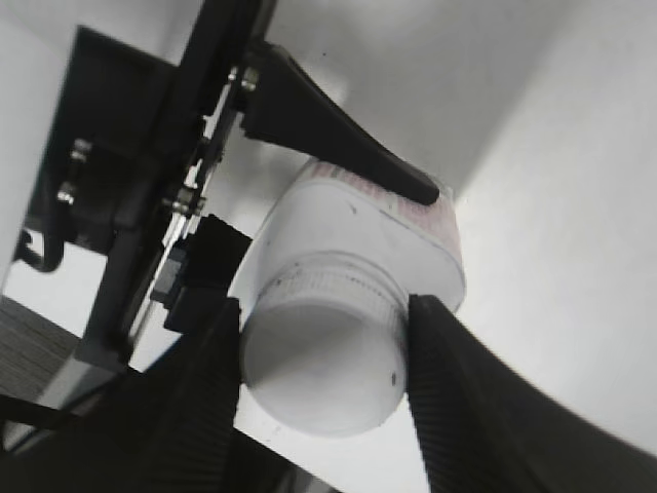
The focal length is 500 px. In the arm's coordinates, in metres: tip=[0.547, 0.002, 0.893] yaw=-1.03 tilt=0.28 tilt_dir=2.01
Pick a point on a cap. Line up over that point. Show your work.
Cap: pixel (322, 361)
Where the gripper would land: (326, 333)
Error right in the image: about 0.003 m
Error up in the image: about 0.003 m
Image right, in the arm's axes = (cos(yaw), sin(yaw)) = (cos(-1.03), sin(-1.03)) = (0.515, -0.857)
Image up, in the arm's axes = (-sin(yaw), cos(yaw)) = (0.857, 0.515)
Move = error right * image right + error up * image up = 0.003 * (0.515, -0.857) + 0.003 * (0.857, 0.515) = (0.004, -0.001) m
Target = tip + move = (0.547, 0.002) + (0.004, -0.001) = (0.551, 0.001) m
Length of the move = sqrt(0.004^2 + (-0.001)^2) = 0.004 m
Lined up before moving (within 0.02 m)? 0.004 < 0.02, so yes
